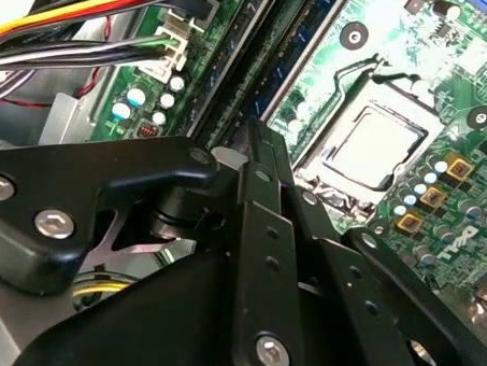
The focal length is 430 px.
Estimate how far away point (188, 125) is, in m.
0.181
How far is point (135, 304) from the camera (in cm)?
7.2
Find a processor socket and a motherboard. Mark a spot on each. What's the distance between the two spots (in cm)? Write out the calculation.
Processor socket: at (382, 129), depth ≈ 19.4 cm
Motherboard: at (407, 73), depth ≈ 18.6 cm
Gap in the image plane ≈ 2.5 cm
Depth gap = 19.4 − 18.6 = 0.8 cm
Total distance = √(gap in the image plane² + depth gap²) = √(2.5² + 0.8²) = 2.6 cm
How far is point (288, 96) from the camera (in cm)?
18.9
